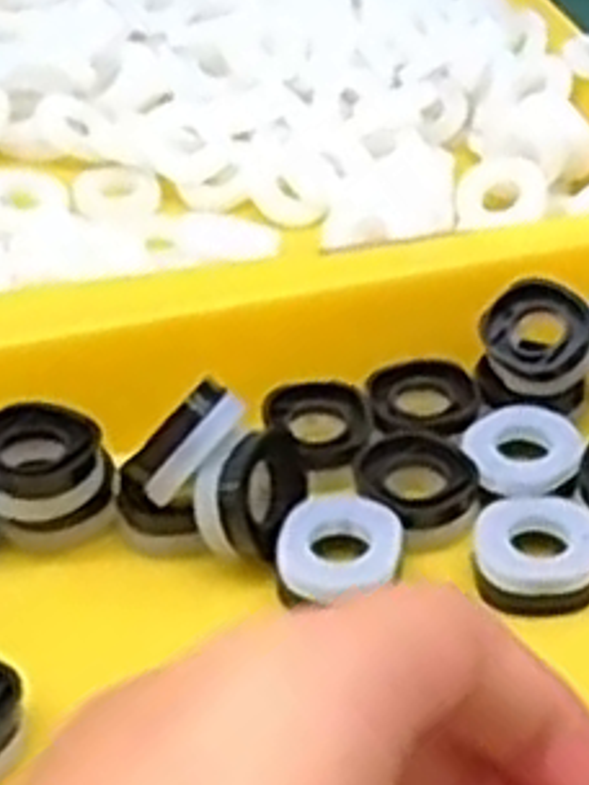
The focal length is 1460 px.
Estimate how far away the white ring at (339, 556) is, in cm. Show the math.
Edge pixels: (275, 549), (404, 548)
Physical span ≈ 2.6 cm
Span in pixels = √((404 − 275)² + (549 − 548)²) = 129 px
Depth = focal length × physical span / span in pixels = 1460 × 2.6 / 129 = 29.4 cm
